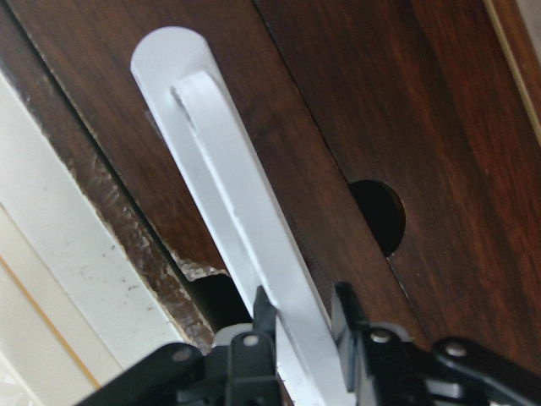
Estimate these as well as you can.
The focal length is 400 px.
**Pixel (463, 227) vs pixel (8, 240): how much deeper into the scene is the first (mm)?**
36 mm

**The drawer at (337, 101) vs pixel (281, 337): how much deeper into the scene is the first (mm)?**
25 mm

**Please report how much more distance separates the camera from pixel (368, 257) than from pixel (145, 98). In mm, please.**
36 mm

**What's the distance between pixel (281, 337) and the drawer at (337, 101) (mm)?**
97 mm

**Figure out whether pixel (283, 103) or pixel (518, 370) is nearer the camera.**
pixel (518, 370)

